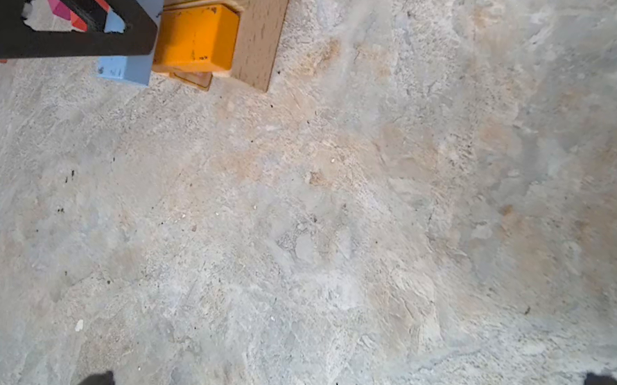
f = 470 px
What's the camera depth reading for the wood block tower at (223, 14)?
22.8 cm
closer one? pixel (104, 156) / pixel (209, 10)
pixel (209, 10)
In this photo, does pixel (29, 359) lie less than 60 cm from the point the shot was taken from? True or false?
true
